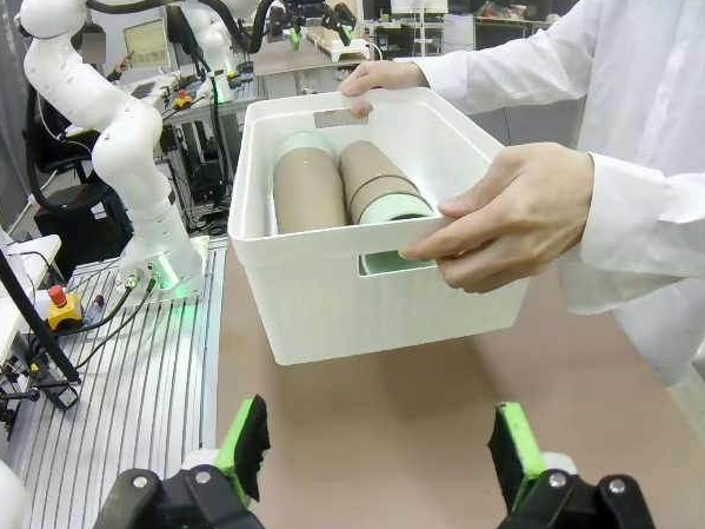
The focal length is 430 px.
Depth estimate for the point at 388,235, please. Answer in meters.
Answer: 0.314
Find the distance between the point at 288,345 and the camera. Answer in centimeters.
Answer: 38.3
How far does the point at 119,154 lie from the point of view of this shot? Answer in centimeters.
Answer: 67.3
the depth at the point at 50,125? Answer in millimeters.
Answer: 2201
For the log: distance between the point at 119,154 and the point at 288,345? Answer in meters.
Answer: 0.543
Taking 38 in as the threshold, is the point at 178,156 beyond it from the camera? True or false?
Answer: True
